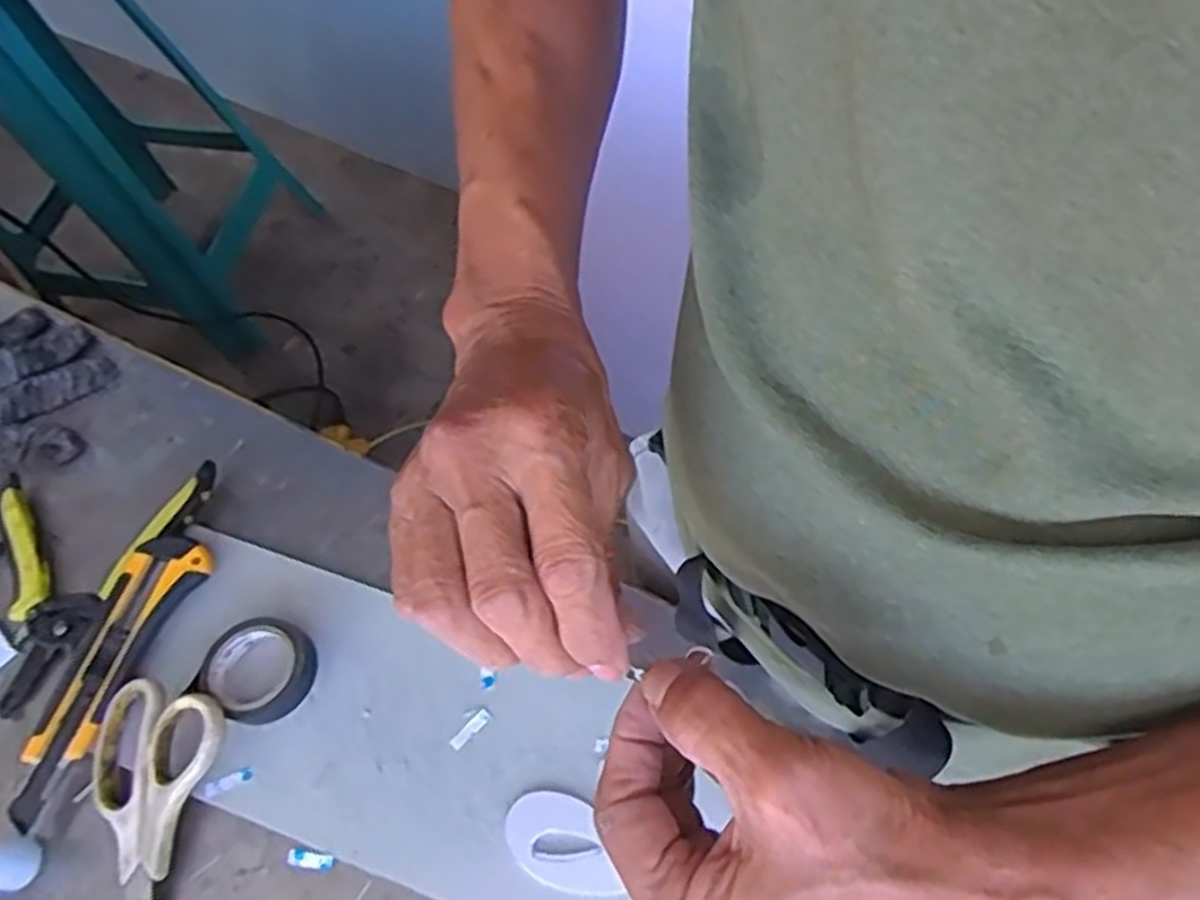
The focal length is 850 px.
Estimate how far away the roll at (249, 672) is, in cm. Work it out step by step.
Endpoints: (294, 625), (227, 718)
Actual size: about 6.6 cm
Apparent size = sqrt((294 - 227)^2 + (718 - 625)^2) = 115 px
Depth = focal length * actual size / apparent size = 850 * 6.6 / 115 = 48.8 cm
